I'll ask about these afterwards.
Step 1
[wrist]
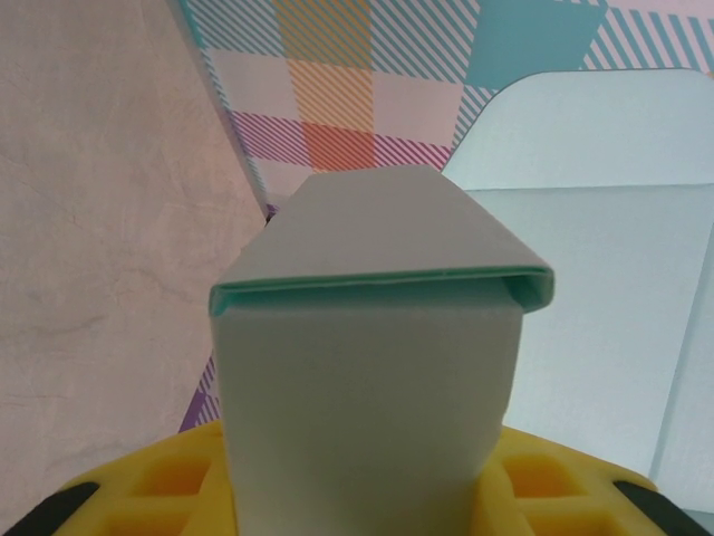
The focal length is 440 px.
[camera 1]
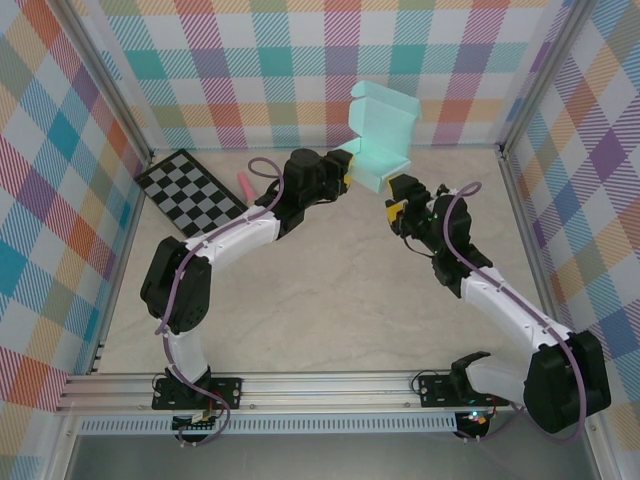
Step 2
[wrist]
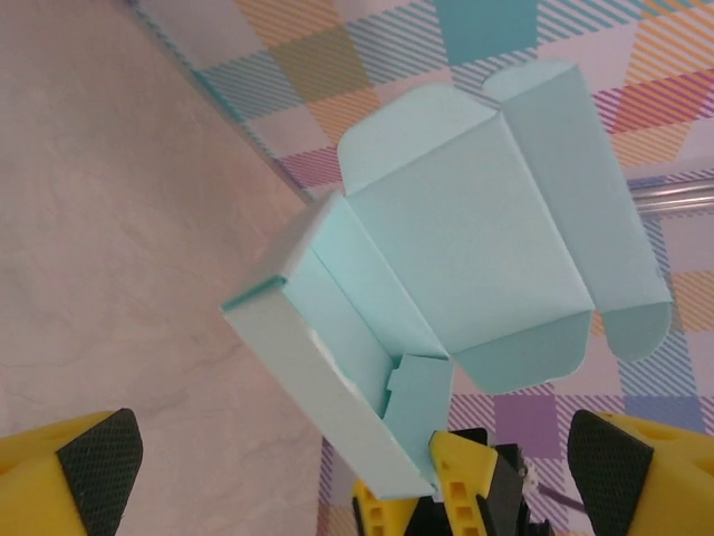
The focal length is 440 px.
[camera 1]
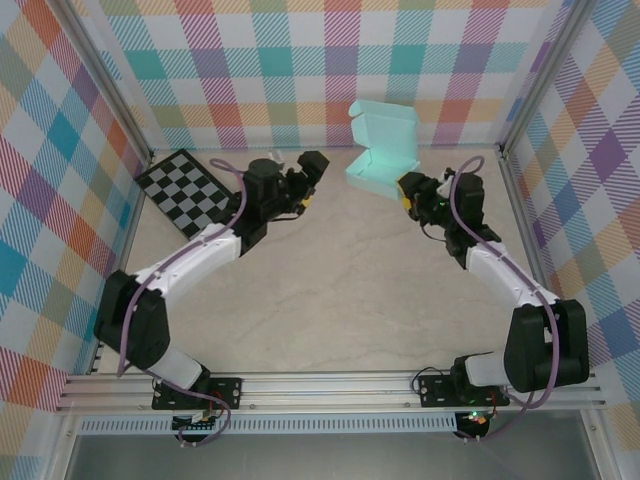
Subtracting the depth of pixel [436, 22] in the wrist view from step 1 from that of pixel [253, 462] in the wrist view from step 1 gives -29.2 centimeters.
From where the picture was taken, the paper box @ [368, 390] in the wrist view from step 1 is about 6.0 centimeters away.
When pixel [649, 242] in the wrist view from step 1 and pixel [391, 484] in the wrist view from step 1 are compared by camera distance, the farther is pixel [649, 242] in the wrist view from step 1.
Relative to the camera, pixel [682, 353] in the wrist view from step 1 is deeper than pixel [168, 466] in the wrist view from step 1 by 10.9 centimeters.
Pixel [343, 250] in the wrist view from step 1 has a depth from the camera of 6.5 centimeters.
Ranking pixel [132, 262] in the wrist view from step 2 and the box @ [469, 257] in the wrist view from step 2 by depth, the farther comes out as pixel [132, 262] in the wrist view from step 2.
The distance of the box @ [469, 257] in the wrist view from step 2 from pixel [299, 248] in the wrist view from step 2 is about 11.6 centimeters.
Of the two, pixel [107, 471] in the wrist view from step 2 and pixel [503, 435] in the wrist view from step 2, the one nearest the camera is pixel [107, 471] in the wrist view from step 2.
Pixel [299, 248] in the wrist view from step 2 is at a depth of 20.9 centimeters.
